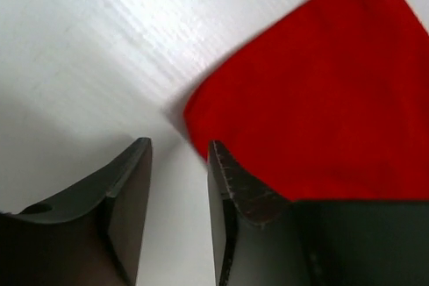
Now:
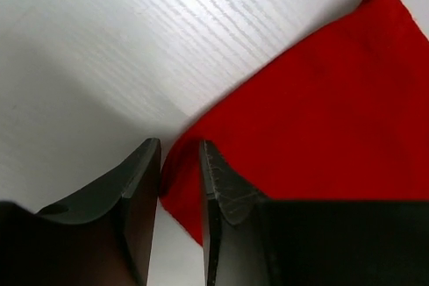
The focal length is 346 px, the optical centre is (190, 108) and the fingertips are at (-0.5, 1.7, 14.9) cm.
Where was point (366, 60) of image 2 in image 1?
[362, 20]
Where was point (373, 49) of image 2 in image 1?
[367, 10]
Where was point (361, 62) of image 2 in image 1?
[357, 22]
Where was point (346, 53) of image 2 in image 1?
[345, 13]
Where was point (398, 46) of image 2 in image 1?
[388, 8]
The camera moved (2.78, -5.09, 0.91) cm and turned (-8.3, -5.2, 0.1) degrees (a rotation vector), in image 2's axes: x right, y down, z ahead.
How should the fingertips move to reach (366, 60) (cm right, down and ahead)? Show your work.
In image 1: (362, 20)
Lens distortion: small
Corrected for the turn = (362, 20) rotated by (8.3, 5.2, -0.1) degrees = (413, -43)
Parallax in y = -43 - 60 = -103 px
Pixels from centre = -43 - 108 = -151 px
Depth = (focal length * move down - pixels from centre * move ahead) / parallax = (346 * (-5.09) - (-151) * 0.91) / (-103) = (-1761.14 - (-137.41)) / (-103) = -1623.73 / (-103) = 15.8 cm
Right of the camera = (x - centre x) * depth / focal length = (366 - 190) * 15.8 / 346 = 8.0 cm
Down from the camera = (y - centre y) * depth / focal length = (60 - 108) * 15.8 / 346 = -2.2 cm
Offset = (right, down, depth) - fingertips = (8.0, -2.2, 15.8) - (-0.5, 1.7, 14.9) = (8.5, -3.9, 0.9) cm
Between the fingers? no
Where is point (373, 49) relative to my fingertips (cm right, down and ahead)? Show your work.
In image 1: (367, 10)
Lens distortion: small
Corrected for the turn = (367, 10) rotated by (8.3, 5.2, -0.1) degrees = (420, -55)
Parallax in y = -55 - 49 = -104 px
Pixels from centre = -55 - 108 = -163 px
Depth = (focal length * move down - pixels from centre * move ahead) / parallax = (346 * (-5.09) - (-163) * 0.91) / (-104) = (-1761.14 - (-148.33)) / (-104) = -1612.81 / (-104) = 15.5 cm
Right of the camera = (x - centre x) * depth / focal length = (373 - 190) * 15.5 / 346 = 8.2 cm
Down from the camera = (y - centre y) * depth / focal length = (49 - 108) * 15.5 / 346 = -2.6 cm
Offset = (right, down, depth) - fingertips = (8.2, -2.6, 15.5) - (-0.5, 1.7, 14.9) = (8.7, -4.3, 0.6) cm
Between the fingers? no
